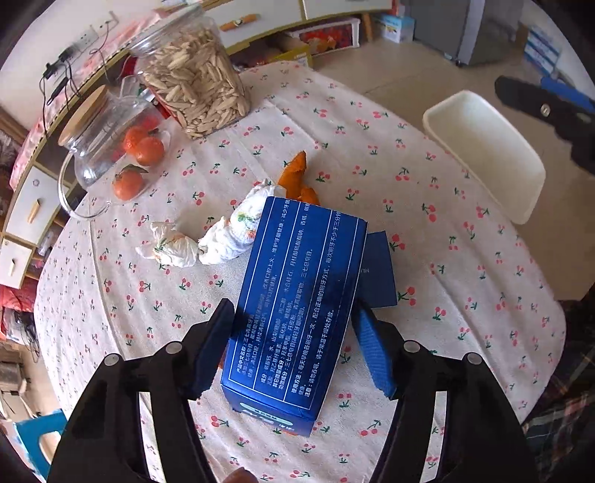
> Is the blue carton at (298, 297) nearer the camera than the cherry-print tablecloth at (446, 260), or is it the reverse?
blue carton
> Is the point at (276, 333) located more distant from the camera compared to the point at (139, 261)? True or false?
False
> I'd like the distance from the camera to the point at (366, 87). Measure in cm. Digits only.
63
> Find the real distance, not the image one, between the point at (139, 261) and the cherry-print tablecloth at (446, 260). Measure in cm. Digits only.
30
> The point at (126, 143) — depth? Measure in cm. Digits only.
19
